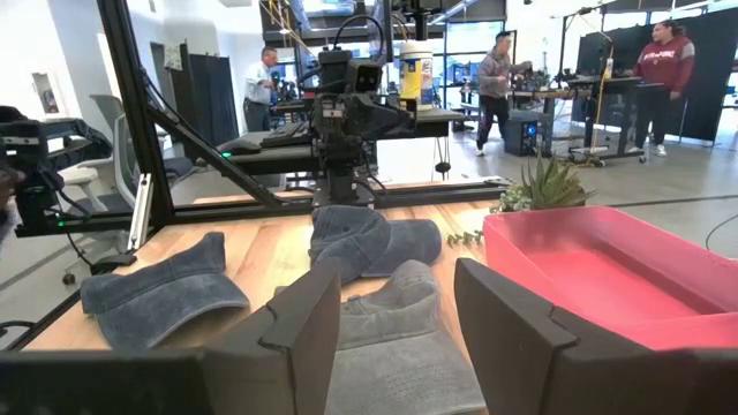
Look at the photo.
The range from the camera to the point at (346, 104) is 569 mm.
In camera coordinates, the point at (104, 323) has a depth of 401 mm.
The scene depth at the point at (270, 295) is 473 mm.
Between the point at (676, 251) and the point at (571, 255), the more distant from the lens is the point at (571, 255).
From the viewpoint of this photo, the point at (450, 97) is 5099 mm away.
The point at (715, 112) appears at a camera distance of 4088 mm.
The vector from the point at (104, 323) to the point at (450, 97) has a length of 5179 mm.
The estimated distance from the point at (571, 255) to the point at (270, 295) is 413 mm.
